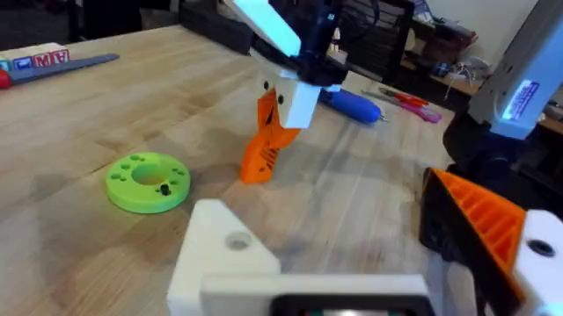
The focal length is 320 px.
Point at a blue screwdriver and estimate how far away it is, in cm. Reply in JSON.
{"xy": [352, 104], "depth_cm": 64.7}
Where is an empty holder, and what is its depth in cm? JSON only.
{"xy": [224, 254], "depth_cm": 11.0}
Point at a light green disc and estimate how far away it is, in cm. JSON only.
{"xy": [148, 182], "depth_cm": 37.6}
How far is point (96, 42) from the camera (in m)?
0.65
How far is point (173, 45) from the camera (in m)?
0.74
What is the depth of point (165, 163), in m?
0.38
